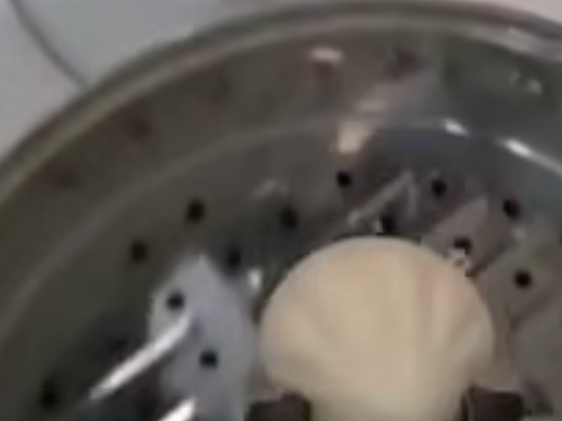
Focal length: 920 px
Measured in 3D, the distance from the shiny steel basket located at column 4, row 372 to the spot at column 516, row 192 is 17.5 centimetres.
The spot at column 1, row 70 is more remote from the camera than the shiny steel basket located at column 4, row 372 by 24.0 centimetres.
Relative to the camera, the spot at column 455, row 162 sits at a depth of 30.9 centimetres.
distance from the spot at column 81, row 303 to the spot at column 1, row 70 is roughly 26.7 centimetres
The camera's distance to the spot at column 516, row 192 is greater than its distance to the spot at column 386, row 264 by 7.2 centimetres.
